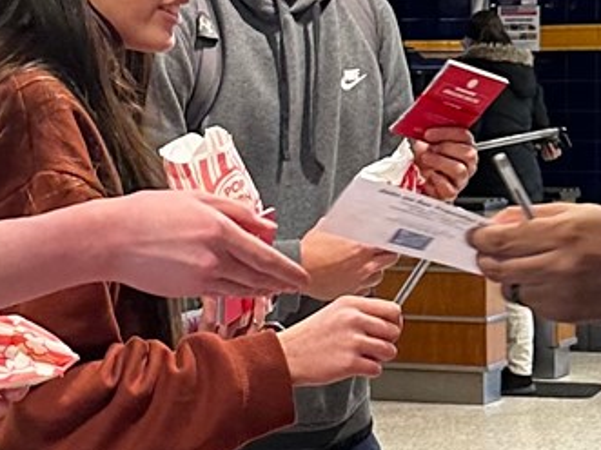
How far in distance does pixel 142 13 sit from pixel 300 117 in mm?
495

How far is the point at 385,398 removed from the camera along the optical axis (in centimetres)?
928

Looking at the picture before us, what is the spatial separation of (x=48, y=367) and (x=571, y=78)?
10025 mm

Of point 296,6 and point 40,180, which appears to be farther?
point 296,6

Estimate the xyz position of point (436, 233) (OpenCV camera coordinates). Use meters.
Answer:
(0.12, 0.01, 1.60)

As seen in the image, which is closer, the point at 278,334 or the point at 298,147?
the point at 278,334

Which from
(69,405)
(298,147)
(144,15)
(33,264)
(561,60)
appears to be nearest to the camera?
(33,264)

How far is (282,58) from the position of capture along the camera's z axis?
2728mm

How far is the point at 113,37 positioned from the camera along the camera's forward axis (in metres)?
2.30

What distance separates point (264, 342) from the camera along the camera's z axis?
208 centimetres

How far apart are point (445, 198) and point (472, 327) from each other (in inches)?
256

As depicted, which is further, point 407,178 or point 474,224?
point 407,178

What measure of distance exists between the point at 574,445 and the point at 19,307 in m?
6.15

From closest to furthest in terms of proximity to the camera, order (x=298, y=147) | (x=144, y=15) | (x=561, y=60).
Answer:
(x=144, y=15)
(x=298, y=147)
(x=561, y=60)

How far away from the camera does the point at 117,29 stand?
2.29 metres

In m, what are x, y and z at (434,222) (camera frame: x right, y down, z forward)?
(0.12, 0.00, 1.60)

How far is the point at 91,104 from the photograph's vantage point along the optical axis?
211 centimetres

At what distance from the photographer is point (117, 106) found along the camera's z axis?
2140 millimetres

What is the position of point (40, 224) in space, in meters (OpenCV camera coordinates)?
(-0.22, 0.00, 1.55)

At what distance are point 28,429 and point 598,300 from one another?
2.26ft

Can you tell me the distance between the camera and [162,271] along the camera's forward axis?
1.61 metres

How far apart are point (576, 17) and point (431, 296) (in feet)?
10.9

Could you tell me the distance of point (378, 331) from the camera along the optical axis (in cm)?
217
